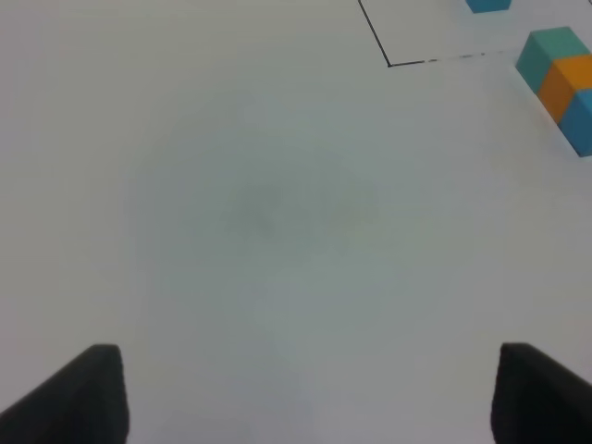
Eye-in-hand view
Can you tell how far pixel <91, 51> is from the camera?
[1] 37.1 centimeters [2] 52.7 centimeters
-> [2]
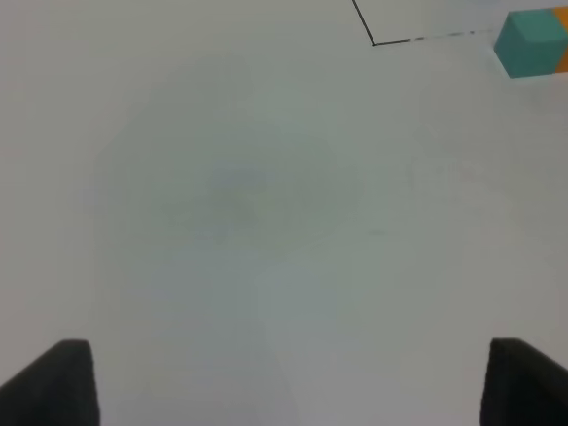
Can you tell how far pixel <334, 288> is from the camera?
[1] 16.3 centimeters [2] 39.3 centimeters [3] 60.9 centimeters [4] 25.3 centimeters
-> [2]
